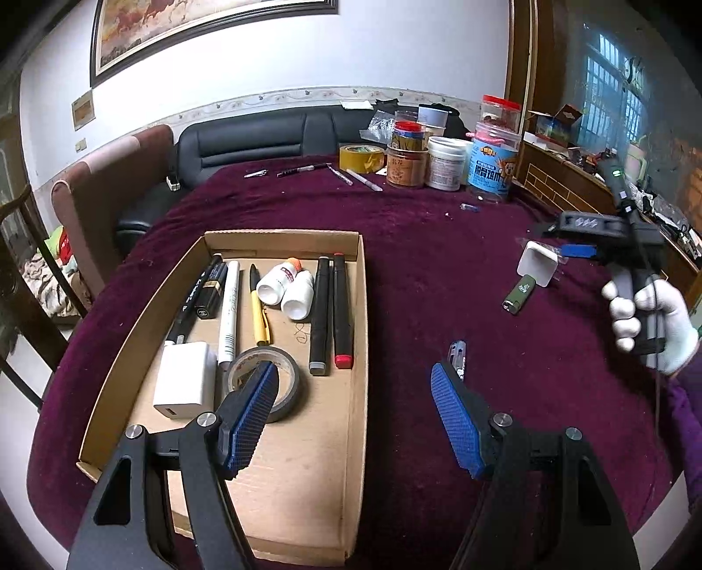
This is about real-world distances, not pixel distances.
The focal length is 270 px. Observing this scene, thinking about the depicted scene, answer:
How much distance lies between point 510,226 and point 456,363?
34.0cm

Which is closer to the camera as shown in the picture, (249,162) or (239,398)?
(239,398)

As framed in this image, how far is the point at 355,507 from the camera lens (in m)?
0.11

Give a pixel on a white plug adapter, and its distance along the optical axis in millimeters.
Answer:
[535,263], 295 millimeters

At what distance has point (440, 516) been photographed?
128mm

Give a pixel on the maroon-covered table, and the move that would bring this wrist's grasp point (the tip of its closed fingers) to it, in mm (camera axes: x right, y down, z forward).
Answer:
(438, 263), offset (111, -76, 196)

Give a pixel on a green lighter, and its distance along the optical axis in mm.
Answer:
[518, 294], 272 mm

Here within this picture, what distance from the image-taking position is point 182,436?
0.207ft

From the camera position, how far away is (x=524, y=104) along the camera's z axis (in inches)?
42.10

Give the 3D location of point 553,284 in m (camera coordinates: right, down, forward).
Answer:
(0.285, -0.017, 0.304)

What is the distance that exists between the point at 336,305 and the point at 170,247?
293 millimetres

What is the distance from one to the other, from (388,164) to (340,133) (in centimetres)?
101.3

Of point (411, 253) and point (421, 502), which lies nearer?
point (421, 502)

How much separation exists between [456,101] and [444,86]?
0.448 ft

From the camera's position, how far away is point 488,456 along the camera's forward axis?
6.1 centimetres

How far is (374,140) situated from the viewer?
1267mm

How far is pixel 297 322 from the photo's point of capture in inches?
9.73

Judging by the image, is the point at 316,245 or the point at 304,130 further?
the point at 304,130

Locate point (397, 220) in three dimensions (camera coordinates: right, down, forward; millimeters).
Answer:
(72, -118, 405)

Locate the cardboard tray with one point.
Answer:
[359, 315]

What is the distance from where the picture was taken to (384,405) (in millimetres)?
193
